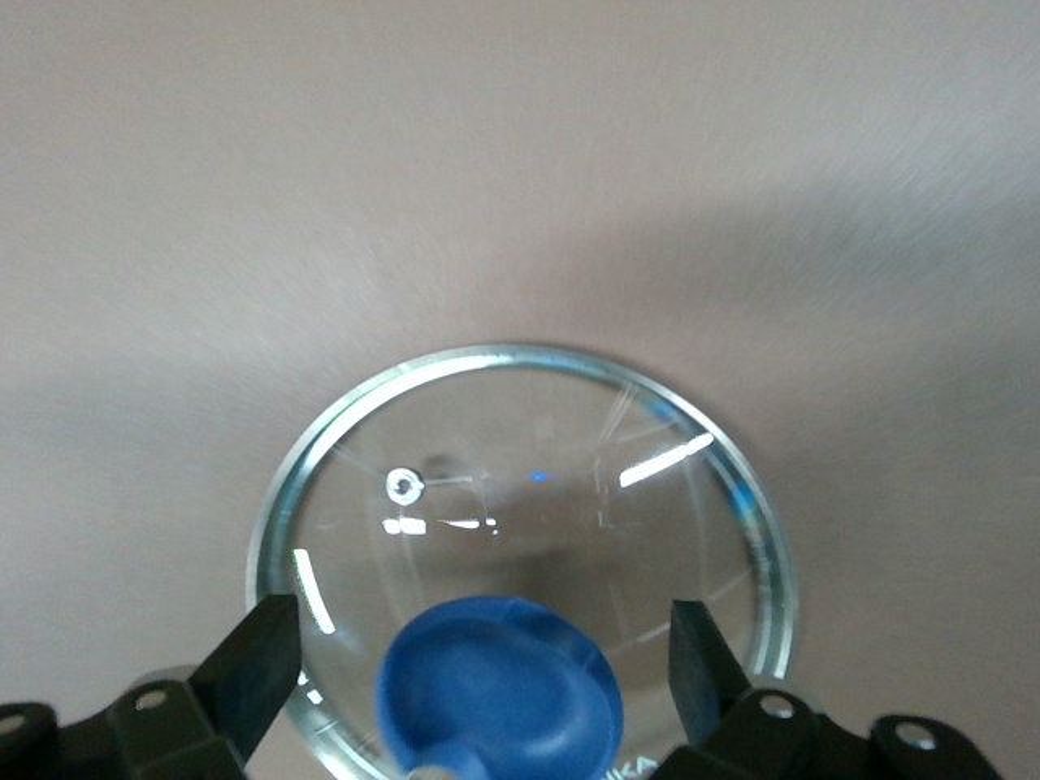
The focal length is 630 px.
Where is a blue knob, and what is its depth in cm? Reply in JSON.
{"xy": [496, 689], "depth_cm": 15.2}
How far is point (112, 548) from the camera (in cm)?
21.8
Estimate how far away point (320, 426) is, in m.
0.203
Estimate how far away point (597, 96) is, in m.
0.180
